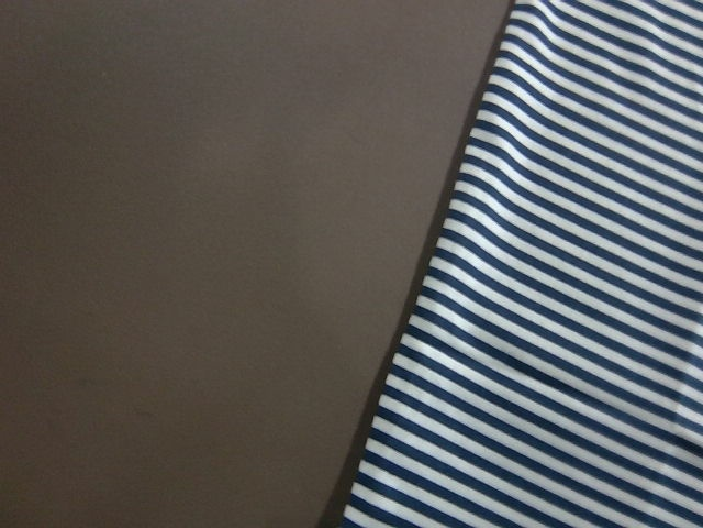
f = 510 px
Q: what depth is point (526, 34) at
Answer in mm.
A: 170 millimetres
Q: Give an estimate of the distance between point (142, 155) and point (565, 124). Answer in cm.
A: 13.8 centimetres
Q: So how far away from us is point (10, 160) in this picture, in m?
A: 0.163 metres
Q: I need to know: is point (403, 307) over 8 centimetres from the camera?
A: Yep
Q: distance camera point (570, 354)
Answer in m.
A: 0.157 metres
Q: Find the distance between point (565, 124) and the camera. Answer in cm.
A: 16.9 centimetres
